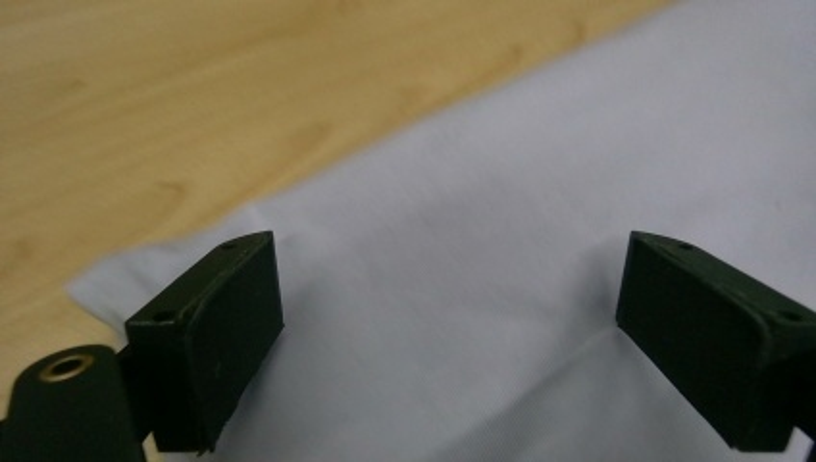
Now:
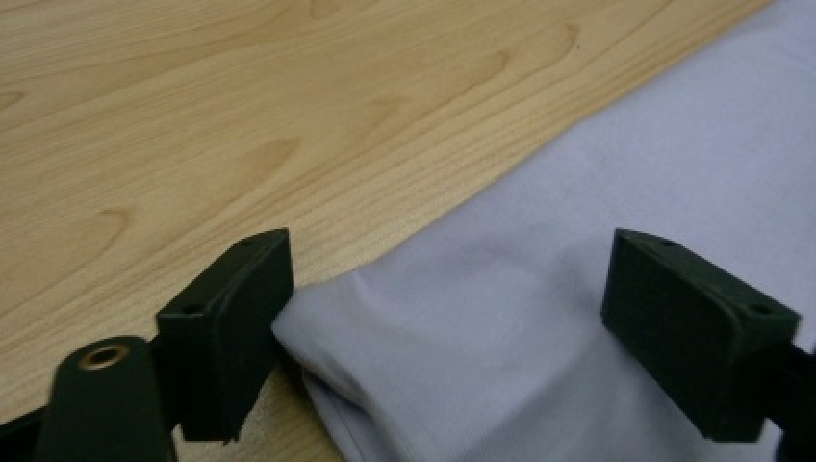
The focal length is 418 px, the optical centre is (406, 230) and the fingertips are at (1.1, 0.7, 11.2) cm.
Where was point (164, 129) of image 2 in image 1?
[210, 113]
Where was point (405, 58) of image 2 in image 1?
[426, 51]
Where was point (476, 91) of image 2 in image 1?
[491, 78]
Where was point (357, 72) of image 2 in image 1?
[382, 63]
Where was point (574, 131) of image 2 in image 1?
[590, 123]
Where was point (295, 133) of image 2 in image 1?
[328, 117]
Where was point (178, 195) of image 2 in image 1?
[226, 170]
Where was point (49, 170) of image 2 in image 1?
[110, 148]
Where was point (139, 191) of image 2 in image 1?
[192, 167]
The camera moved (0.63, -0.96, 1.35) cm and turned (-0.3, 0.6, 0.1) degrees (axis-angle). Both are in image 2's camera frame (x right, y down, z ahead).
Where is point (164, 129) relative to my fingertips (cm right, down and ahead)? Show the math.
Match in image 1: (210, 113)
Lens distortion: small
Without the rotation = (210, 113) rotated by (0.3, -0.6, -0.1) degrees = (204, 110)
Shift in x = 204 - 164 = 40 px
Pixels from centre = 204 - 406 = -202 px
Depth = (focal length * move right - pixels from centre * move ahead) / shift = (418 * 0.63 - (-202) * 1.35) / 40 = (263.34 - (-272.7)) / 40 = 536.04 / 40 = 13.4 cm
Right of the camera = (x - centre x) * depth / focal length = (164 - 406) * 13.4 / 418 = -7.8 cm
Down from the camera = (y - centre y) * depth / focal length = (129 - 230) * 13.4 / 418 = -3.2 cm
Offset = (right, down, depth) - fingertips = (-7.8, -3.2, 13.4) - (1.1, 0.7, 11.2) = (-8.9, -3.9, 2.2) cm
Between the fingers? no
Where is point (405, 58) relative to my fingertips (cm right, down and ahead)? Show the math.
Match in image 1: (426, 51)
Lens distortion: small, but there's too little parallax to triangulate reliably
Depth by eye ≈ 14.9 cm
Right of the camera = (x - centre x) * depth / focal length = (405 - 406) * 14.9 / 418 = 0.0 cm
Down from the camera = (y - centre y) * depth / focal length = (58 - 230) * 14.9 / 418 = -6.1 cm
Offset = (right, down, depth) - fingertips = (0.0, -6.1, 14.9) - (1.1, 0.7, 11.2) = (-1.1, -6.8, 3.7) cm
Between the fingers? no
